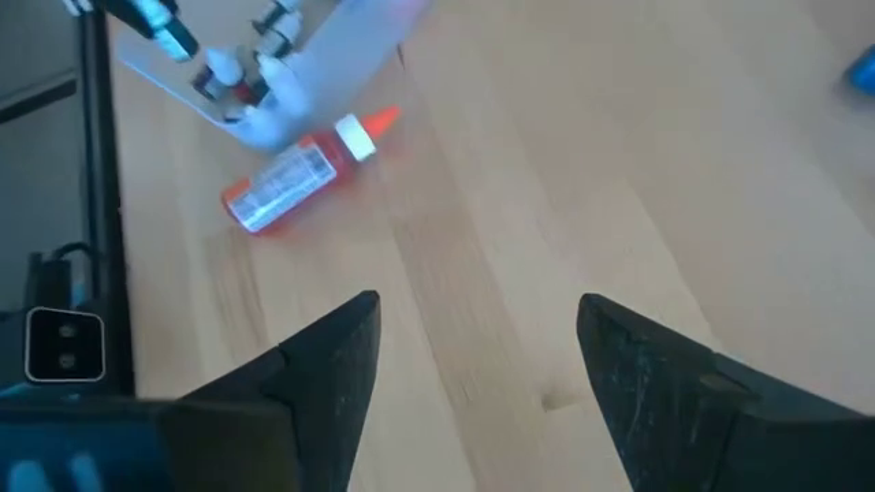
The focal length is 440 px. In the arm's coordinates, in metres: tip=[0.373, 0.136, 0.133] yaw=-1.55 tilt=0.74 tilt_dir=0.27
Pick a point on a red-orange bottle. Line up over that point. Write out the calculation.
Red-orange bottle: pixel (294, 178)
Going straight down, the gripper lands at: (513, 367)
Gap right in the picture ≈ -0.120 m
Gap up in the picture ≈ 0.108 m
Picture right, in the arm's axes = (cos(yaw), sin(yaw)) = (cos(-1.55), sin(-1.55)) = (0.021, -1.000)
Picture up, in the arm's axes = (-sin(yaw), cos(yaw)) = (1.000, 0.021)
Move = gap right × picture right + gap up × picture up = -0.120 × (0.021, -1.000) + 0.108 × (1.000, 0.021) = (0.105, 0.122) m
Goal = tip + move = (0.373, 0.136) + (0.105, 0.122) = (0.478, 0.258) m
Length of the move = √(0.105² + 0.122²) = 0.161 m
Lined up already (within 0.02 m)? 0.161 ≥ 0.02, so no
